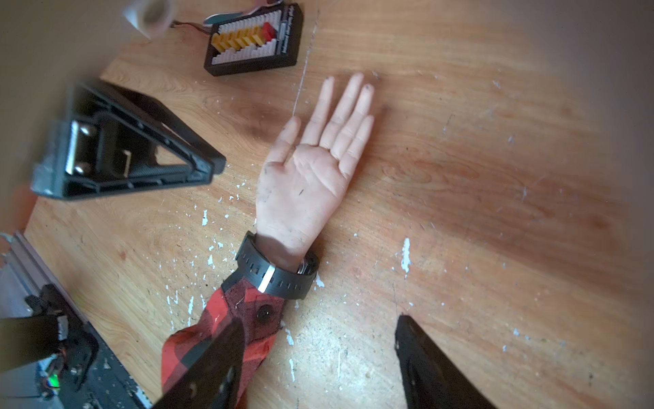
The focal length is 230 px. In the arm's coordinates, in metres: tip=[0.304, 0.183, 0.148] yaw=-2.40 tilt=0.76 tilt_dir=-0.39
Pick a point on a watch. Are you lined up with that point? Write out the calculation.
Watch: at (276, 282)
Spot straight below the gripper: (373, 286)
Offset right in the image ≈ -0.069 m
Offset up in the image ≈ 0.006 m
Image right, in the arm's axes = (cos(yaw), sin(yaw)) = (cos(-2.40), sin(-2.40)) = (-0.737, -0.675)
Image up, in the arm's axes = (-sin(yaw), cos(yaw)) = (0.675, -0.737)
Move = offset right × image right + offset up × image up = -0.069 × (-0.737, -0.675) + 0.006 × (0.675, -0.737) = (0.055, 0.042) m
New position = tip + move = (0.304, 0.183) + (0.055, 0.042) = (0.359, 0.225) m
Distance to move = √(0.055² + 0.042²) = 0.069 m
Lined up (within 0.02 m)? 0.069 ≥ 0.02, so no
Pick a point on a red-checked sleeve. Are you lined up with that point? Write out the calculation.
Red-checked sleeve: at (244, 303)
Spot straight below the gripper: (373, 286)
Offset right in the image ≈ -0.098 m
Offset up in the image ≈ -0.011 m
Image right, in the arm's axes = (cos(yaw), sin(yaw)) = (cos(-2.40), sin(-2.40)) = (-0.737, -0.675)
Image up, in the arm's axes = (-sin(yaw), cos(yaw)) = (0.675, -0.737)
Move = offset right × image right + offset up × image up = -0.098 × (-0.737, -0.675) + (-0.011) × (0.675, -0.737) = (0.065, 0.074) m
New position = tip + move = (0.304, 0.183) + (0.065, 0.074) = (0.369, 0.257) m
Distance to move = √(0.065² + 0.074²) = 0.098 m
Lined up (within 0.02 m)? 0.098 ≥ 0.02, so no
